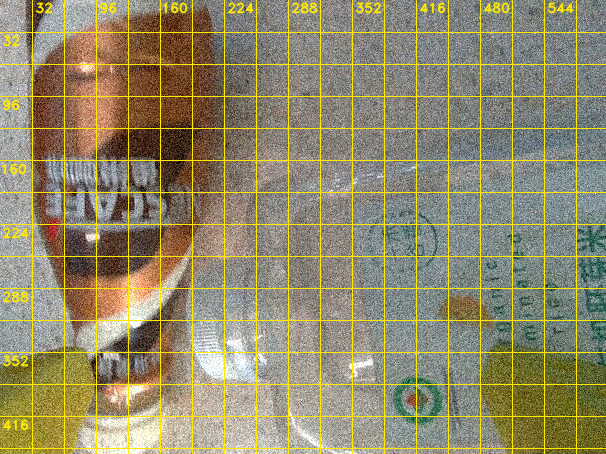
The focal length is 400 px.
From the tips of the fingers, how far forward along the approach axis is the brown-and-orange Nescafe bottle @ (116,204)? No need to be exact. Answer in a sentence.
It's 4 cm.
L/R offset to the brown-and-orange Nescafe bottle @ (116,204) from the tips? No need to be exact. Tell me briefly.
Around 5 cm to the left.
